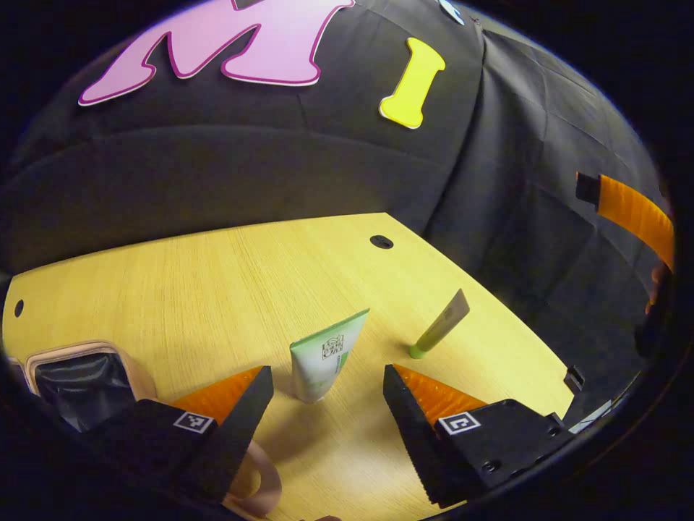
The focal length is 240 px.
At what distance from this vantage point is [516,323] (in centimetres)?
36.4

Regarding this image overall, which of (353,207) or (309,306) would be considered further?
(353,207)

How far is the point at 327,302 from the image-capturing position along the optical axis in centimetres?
33.9

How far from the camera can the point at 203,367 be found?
0.200 metres

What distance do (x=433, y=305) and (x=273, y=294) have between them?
0.267m

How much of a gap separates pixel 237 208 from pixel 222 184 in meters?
0.067

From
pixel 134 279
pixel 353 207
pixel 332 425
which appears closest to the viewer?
pixel 332 425

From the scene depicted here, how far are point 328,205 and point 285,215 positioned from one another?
10.4 cm

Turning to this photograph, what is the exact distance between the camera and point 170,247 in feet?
1.078

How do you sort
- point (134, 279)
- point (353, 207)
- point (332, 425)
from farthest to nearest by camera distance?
point (353, 207), point (134, 279), point (332, 425)

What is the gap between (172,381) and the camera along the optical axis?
168mm

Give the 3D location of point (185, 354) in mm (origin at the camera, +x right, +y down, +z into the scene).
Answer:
(-189, 127, 203)

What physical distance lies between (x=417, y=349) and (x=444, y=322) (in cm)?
7.2

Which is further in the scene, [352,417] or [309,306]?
[309,306]

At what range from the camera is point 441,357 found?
0.282 meters

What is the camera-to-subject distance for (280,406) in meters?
0.187

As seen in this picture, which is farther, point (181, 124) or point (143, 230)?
point (143, 230)

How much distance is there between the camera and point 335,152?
401 millimetres

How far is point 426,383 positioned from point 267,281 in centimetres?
29.0

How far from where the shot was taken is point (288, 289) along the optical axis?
13.39 inches

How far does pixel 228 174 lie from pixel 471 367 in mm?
511

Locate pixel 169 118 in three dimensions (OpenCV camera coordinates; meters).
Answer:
(-0.240, -0.230, 0.188)

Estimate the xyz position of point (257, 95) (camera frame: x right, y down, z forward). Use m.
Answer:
(-0.127, -0.286, 0.244)
